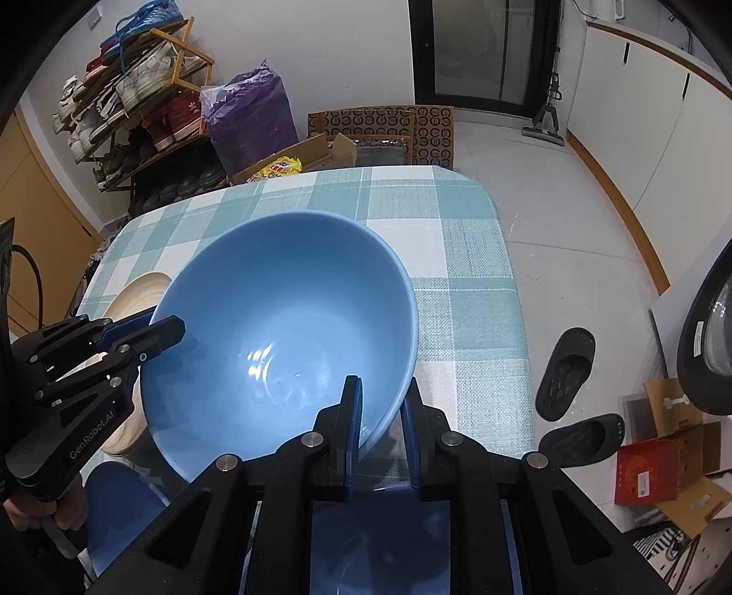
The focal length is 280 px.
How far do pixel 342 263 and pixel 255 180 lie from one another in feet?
2.11

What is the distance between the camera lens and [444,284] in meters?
0.23

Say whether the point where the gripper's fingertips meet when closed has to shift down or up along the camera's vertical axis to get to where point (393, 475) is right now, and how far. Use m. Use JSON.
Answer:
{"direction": "down", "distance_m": 0.070}

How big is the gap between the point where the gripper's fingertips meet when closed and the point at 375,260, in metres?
0.07

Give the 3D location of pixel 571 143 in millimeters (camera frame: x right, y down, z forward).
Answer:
(1123, -1009, 1115)

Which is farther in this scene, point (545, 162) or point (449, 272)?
point (545, 162)

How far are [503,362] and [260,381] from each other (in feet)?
0.61

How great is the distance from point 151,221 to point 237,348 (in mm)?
393

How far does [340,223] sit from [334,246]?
1.8cm

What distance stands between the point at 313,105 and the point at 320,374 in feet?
3.12

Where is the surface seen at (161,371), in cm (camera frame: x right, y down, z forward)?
(-13.8, 3.4, 13.7)

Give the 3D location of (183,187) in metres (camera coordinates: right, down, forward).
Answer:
(-0.697, -0.463, 0.745)

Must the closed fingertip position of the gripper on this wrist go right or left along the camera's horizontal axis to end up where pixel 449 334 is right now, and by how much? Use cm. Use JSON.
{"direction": "right", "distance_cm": 5.3}

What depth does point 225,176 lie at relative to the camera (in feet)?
2.51

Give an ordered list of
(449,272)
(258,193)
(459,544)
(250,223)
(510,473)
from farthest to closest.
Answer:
1. (258,193)
2. (449,272)
3. (250,223)
4. (510,473)
5. (459,544)

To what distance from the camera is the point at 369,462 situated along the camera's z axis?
17.4 centimetres

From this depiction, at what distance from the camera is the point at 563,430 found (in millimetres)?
525

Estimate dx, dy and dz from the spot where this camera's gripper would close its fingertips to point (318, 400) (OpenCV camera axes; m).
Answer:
(-0.044, 0.022, 0.060)

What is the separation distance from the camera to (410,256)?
0.25 metres

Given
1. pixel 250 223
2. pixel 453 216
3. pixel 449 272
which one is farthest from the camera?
pixel 453 216

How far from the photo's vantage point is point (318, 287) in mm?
201

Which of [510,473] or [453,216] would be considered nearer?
[510,473]

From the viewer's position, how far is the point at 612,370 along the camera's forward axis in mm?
581

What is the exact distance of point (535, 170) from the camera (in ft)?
3.34

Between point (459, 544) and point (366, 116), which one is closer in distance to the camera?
point (459, 544)

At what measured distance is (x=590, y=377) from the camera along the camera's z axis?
583 mm

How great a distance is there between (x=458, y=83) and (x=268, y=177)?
122.9 centimetres
